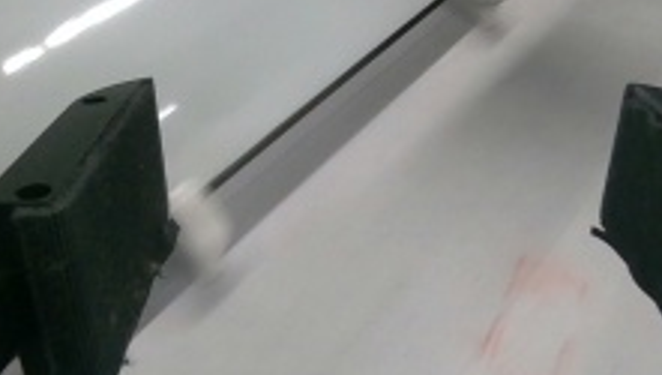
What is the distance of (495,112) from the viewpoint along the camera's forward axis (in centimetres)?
25.9

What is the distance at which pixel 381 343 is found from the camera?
197mm

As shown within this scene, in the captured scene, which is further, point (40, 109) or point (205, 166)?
point (205, 166)

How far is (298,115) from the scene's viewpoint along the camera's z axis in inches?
8.22

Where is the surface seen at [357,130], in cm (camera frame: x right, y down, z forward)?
(1.0, -2.1, 24.4)

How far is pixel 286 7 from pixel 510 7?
5.50 inches

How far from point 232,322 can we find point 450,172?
0.097 m

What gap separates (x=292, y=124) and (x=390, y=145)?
0.050 m

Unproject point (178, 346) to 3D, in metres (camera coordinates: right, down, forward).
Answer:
(-0.044, 0.046, 0.188)

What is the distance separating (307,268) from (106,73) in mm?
85

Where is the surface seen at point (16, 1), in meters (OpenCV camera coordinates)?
(-0.072, -0.043, 0.150)

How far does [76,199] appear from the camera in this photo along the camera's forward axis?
0.077m

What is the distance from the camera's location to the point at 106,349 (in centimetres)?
8.5

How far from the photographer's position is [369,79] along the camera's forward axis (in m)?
0.259

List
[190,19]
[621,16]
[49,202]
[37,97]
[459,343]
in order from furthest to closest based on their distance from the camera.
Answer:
1. [621,16]
2. [459,343]
3. [190,19]
4. [37,97]
5. [49,202]

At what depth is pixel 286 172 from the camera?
0.751 ft

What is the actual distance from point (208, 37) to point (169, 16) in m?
0.013

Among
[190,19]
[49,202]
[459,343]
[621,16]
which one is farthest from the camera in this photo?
[621,16]

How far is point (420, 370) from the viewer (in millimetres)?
193

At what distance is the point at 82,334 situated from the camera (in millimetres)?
80

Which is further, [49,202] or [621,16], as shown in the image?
[621,16]

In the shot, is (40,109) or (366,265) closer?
(40,109)

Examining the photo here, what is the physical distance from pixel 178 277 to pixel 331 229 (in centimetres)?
5.2
